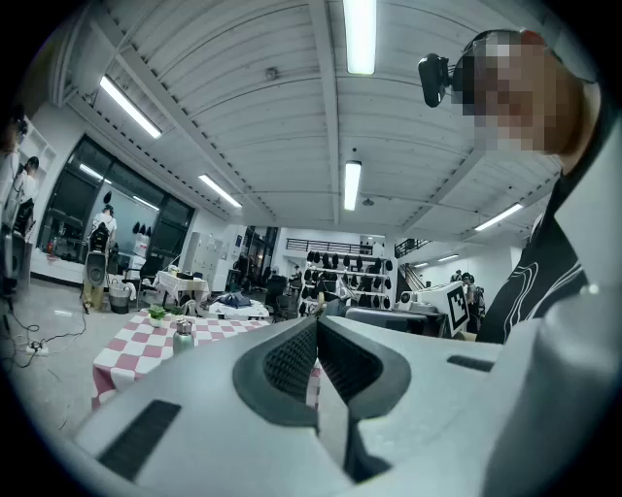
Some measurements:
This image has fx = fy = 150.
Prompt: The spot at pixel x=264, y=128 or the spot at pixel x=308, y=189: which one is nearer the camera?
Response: the spot at pixel x=264, y=128

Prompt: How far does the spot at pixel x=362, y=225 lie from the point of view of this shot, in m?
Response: 4.08 m

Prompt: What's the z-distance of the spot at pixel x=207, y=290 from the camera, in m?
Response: 2.48 m

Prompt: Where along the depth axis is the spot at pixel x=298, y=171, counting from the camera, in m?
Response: 2.35 m

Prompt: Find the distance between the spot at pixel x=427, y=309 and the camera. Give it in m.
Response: 0.15 m

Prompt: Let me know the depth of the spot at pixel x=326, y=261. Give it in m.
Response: 3.39 m

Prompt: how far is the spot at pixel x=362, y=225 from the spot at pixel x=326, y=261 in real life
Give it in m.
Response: 1.63 m

